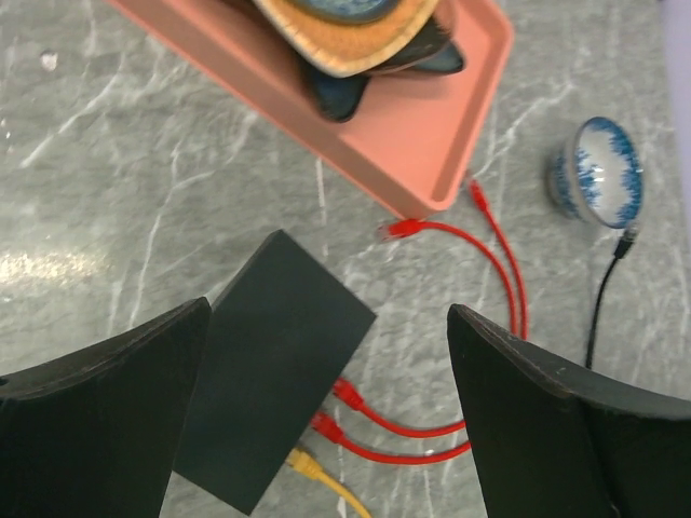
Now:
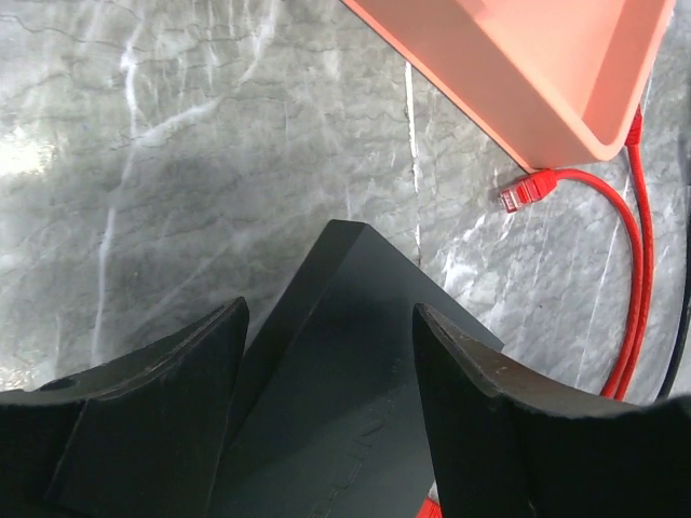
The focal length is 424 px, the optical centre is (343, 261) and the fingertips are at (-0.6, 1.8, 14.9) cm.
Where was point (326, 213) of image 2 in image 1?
[268, 230]
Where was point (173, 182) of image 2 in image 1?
[188, 206]
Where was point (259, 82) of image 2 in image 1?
[235, 164]
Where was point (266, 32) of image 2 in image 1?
[240, 143]
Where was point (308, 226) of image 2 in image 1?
[257, 236]
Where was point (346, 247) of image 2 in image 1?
[270, 243]
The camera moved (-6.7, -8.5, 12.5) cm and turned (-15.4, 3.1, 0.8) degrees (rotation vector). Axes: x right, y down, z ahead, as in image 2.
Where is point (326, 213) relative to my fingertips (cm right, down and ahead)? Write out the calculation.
In image 1: (268, 230)
Lens distortion: small
Corrected for the turn = (268, 230) rotated by (15.4, -3.1, -0.8) degrees = (238, 110)
Disparity in y = 110 - 213 = -103 px
Pixels from centre = 110 - 261 = -151 px
Depth = (focal length × move down - pixels from centre × move ahead) / disparity = (424 × (-8.5) - (-151) × 12.5) / (-103) = (-3604 - (-1887.5)) / (-103) = -1716.5 / (-103) = 16.7 cm
Right of the camera = (x - centre x) × depth / focal length = (326 - 343) × 16.7 / 424 = -0.7 cm
Down from the camera = (y - centre y) × depth / focal length = (213 - 261) × 16.7 / 424 = -1.9 cm
Offset = (right, down, depth) - fingertips = (-0.7, -1.9, 16.7) - (-0.6, 1.8, 14.9) = (-0.1, -3.7, 1.8) cm
Between the fingers? no
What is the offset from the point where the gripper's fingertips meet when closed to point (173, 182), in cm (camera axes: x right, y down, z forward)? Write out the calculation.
In image 1: (188, 206)
Lens distortion: small
Corrected for the turn = (188, 206) rotated by (15.4, -3.1, -0.8) degrees = (147, 83)
Disparity in y = 83 - 182 = -99 px
Pixels from centre = 83 - 261 = -178 px
Depth = (focal length × move down - pixels from centre × move ahead) / disparity = (424 × (-8.5) - (-178) × 12.5) / (-99) = (-3604 - (-2225)) / (-99) = -1379 / (-99) = 13.9 cm
Right of the camera = (x - centre x) × depth / focal length = (173 - 343) × 13.9 / 424 = -5.6 cm
Down from the camera = (y - centre y) × depth / focal length = (182 - 261) × 13.9 / 424 = -2.6 cm
Offset = (right, down, depth) - fingertips = (-5.6, -2.6, 13.9) - (-0.6, 1.8, 14.9) = (-5.0, -4.4, -1.0) cm
Between the fingers? no
